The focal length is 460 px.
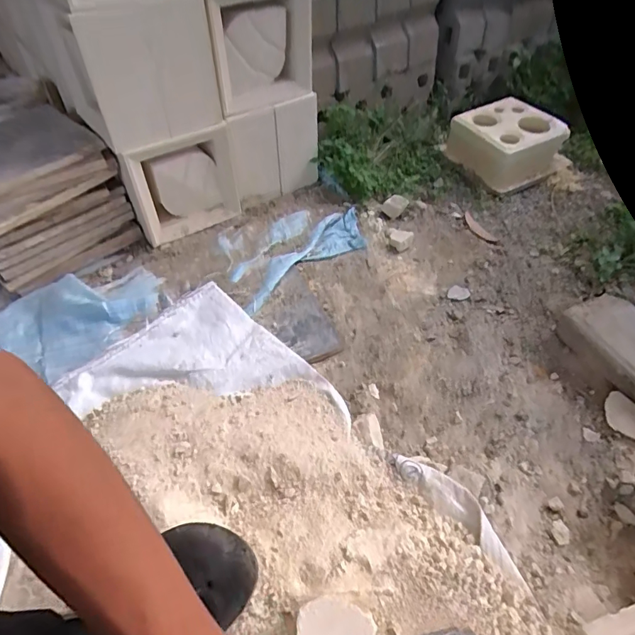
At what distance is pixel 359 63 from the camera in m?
1.105

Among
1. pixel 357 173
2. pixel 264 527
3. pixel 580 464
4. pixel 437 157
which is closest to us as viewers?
pixel 264 527

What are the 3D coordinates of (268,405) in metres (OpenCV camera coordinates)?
(-0.073, 0.130, 0.680)

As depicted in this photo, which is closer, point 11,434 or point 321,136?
point 11,434

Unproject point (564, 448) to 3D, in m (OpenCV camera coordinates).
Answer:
(0.339, 0.180, 0.627)

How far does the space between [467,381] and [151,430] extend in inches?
18.48

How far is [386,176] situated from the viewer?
1.114 meters

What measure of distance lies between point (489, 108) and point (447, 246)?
0.503 metres

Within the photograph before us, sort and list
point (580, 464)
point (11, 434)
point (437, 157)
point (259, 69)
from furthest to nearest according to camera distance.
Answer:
point (437, 157) > point (259, 69) > point (580, 464) > point (11, 434)

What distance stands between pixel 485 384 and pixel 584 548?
0.243 metres

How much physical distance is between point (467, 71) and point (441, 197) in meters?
0.463

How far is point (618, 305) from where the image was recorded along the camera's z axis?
0.722m

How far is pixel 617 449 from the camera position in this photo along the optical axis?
0.608 meters

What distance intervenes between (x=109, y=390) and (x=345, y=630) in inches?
18.63

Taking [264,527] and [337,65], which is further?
[337,65]

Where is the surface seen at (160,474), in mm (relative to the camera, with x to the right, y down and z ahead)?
(-194, 194, 563)

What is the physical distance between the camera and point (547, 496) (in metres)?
0.574

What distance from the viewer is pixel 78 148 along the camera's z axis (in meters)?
0.767

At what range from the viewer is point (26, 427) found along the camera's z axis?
24.8cm

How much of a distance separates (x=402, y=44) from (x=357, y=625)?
1.223m

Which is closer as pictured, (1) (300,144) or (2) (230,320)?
(2) (230,320)

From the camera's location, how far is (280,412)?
0.662 m

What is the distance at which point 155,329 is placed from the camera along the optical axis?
762 mm
